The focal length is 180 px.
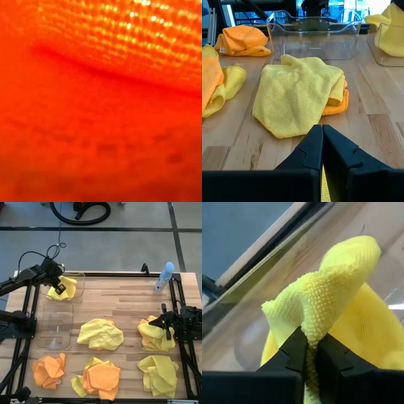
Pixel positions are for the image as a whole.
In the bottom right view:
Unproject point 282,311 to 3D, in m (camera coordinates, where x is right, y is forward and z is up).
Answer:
(-0.013, 0.110, -0.005)

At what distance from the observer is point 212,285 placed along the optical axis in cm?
22.3

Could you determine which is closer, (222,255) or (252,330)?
(252,330)

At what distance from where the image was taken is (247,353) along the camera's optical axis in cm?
22.7

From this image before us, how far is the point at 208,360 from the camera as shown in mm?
229

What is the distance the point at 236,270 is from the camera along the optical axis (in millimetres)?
239

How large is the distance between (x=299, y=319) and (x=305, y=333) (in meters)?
0.016

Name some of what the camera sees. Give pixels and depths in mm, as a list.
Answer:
- yellow towel [310, 332]: 92 mm

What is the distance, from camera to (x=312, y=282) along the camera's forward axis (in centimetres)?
9.7

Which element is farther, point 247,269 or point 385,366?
point 247,269

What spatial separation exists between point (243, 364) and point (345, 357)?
0.190 meters

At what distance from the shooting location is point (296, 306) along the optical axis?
10.3 cm

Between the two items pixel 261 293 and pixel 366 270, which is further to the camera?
pixel 261 293

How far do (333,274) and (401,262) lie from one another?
0.168m

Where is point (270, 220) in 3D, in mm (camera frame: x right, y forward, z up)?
(-225, 1231, 565)

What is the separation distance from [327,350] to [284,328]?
0.155 feet

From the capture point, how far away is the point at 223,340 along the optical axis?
0.764 feet

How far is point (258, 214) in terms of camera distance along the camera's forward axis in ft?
4.101
